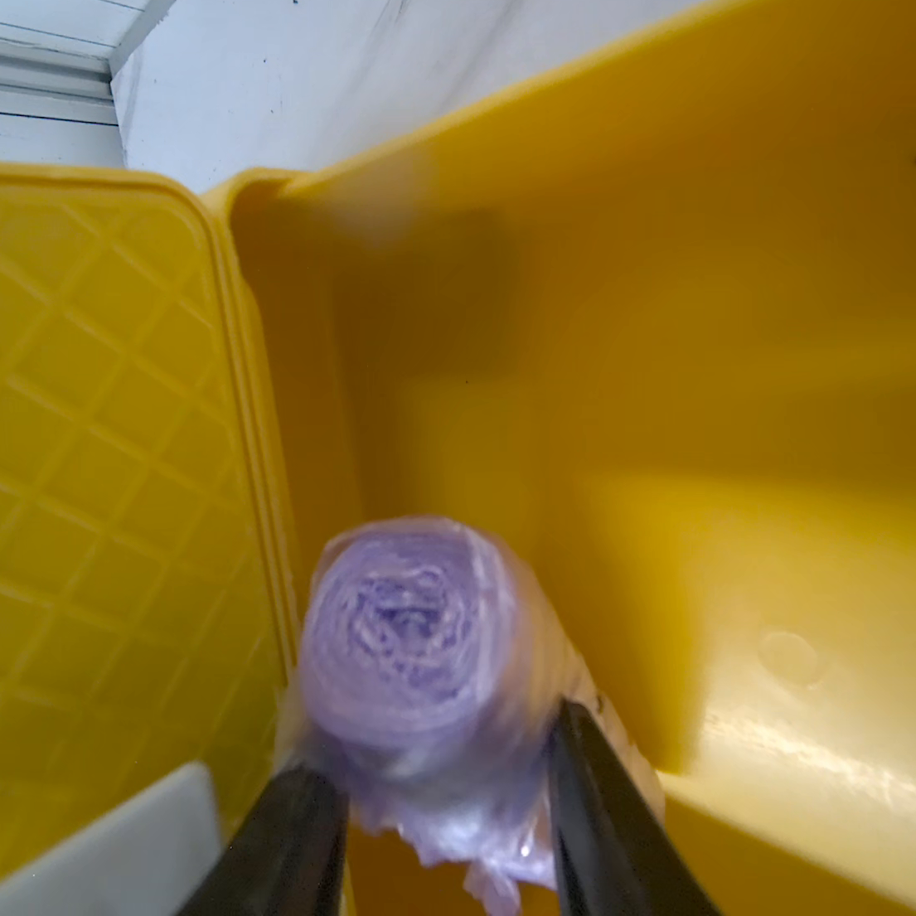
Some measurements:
Distance from the end of the fingers to the lavender roll at (x=404, y=637), please.
Looks like 0.023 metres.

